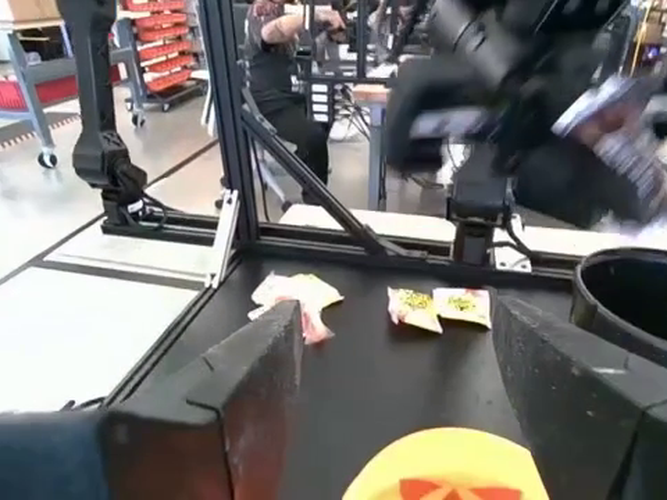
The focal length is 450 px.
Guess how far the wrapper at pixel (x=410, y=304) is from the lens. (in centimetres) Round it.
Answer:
58
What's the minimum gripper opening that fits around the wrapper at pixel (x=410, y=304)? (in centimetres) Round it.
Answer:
6
